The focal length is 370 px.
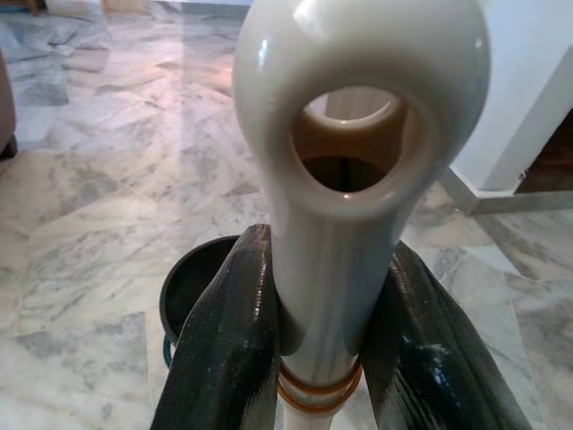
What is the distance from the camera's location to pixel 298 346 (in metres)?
0.075

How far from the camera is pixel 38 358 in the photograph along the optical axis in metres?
0.767

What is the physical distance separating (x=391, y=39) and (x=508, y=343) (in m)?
1.060

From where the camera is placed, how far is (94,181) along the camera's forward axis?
117.8 cm

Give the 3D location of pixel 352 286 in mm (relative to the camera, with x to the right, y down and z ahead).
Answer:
(10, 12, 61)

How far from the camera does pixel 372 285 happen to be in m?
0.063

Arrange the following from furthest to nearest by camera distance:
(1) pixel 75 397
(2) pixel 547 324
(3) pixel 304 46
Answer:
(2) pixel 547 324 → (1) pixel 75 397 → (3) pixel 304 46

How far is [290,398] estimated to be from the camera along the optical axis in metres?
0.091

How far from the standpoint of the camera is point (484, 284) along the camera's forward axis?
1.039 meters

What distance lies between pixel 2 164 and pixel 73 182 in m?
0.255

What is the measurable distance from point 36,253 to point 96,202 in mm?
224

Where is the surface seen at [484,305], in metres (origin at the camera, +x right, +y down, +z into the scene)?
(0.527, 0.248, 0.982)

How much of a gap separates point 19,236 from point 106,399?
1.784 ft

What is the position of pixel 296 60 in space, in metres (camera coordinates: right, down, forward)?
(0.001, -0.022, 0.051)

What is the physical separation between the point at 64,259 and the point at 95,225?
0.131 meters

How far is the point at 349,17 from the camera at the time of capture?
49 millimetres

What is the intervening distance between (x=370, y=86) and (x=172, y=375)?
0.189 ft

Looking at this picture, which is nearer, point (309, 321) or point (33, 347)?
point (309, 321)

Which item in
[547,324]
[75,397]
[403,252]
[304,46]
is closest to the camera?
[304,46]

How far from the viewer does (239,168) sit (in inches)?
51.61

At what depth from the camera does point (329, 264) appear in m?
0.058

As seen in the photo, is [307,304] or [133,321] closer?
[307,304]

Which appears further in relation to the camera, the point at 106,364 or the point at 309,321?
the point at 106,364
